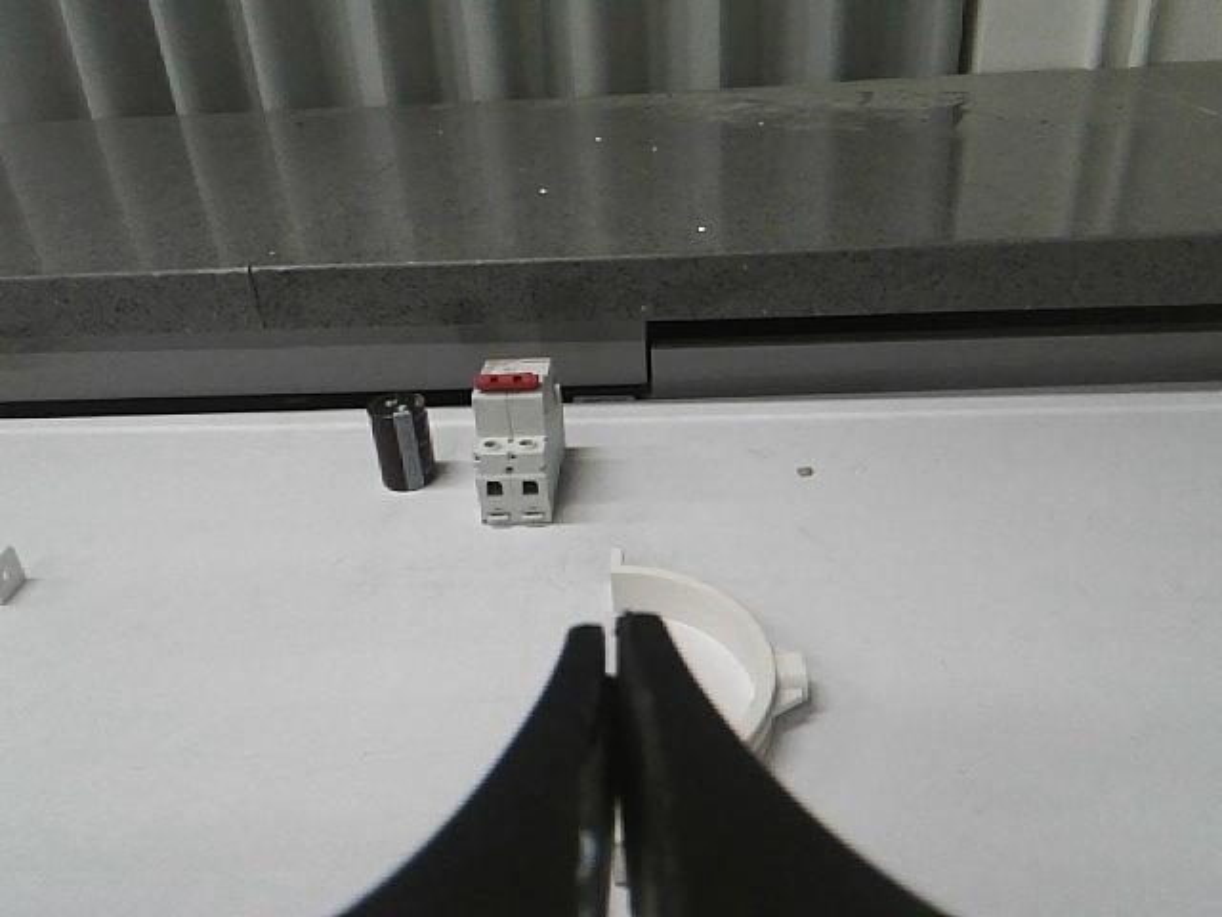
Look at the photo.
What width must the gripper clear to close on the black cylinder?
roughly 2.9 cm
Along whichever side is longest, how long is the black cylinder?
roughly 5.1 cm
